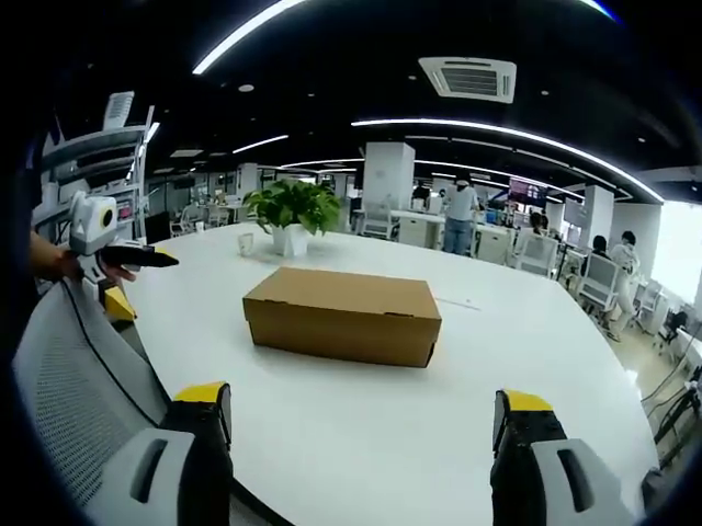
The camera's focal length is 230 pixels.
<question>From where this photo was taken, how far away is point (373, 292)?</question>
<answer>38 centimetres</answer>
<question>I'd like to know which is nearer the camera: point (225, 179) or point (430, 319).</question>
<answer>Point (430, 319)</answer>
<question>What's the camera's distance to point (231, 175)?</question>
<answer>548 centimetres</answer>
<question>Which is further into the scene, point (297, 356) or point (527, 192)?</question>
<answer>Point (527, 192)</answer>
<question>Tell me the distance between the camera and point (415, 233).</question>
<answer>329 centimetres</answer>
